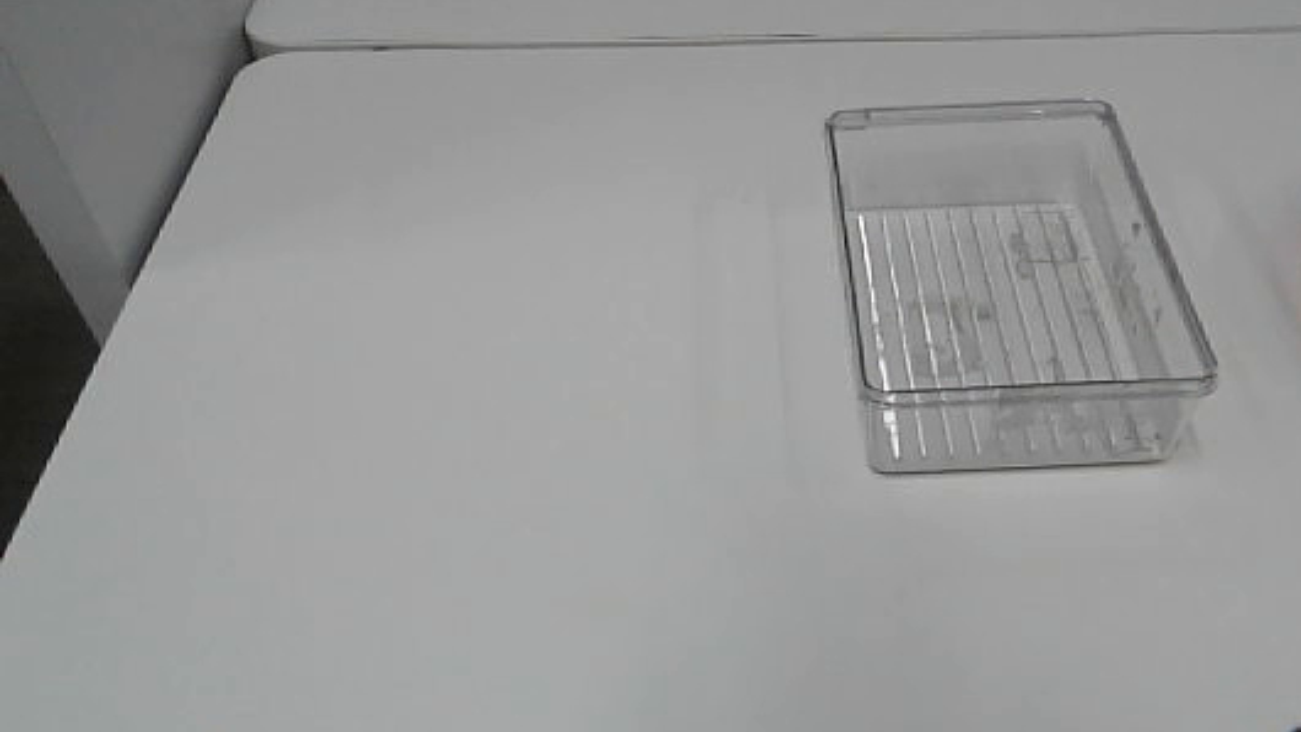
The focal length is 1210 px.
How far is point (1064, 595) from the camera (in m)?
0.444
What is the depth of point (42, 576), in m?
0.449
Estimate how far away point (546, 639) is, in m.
0.429
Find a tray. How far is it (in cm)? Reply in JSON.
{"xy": [1019, 421], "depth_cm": 46.5}
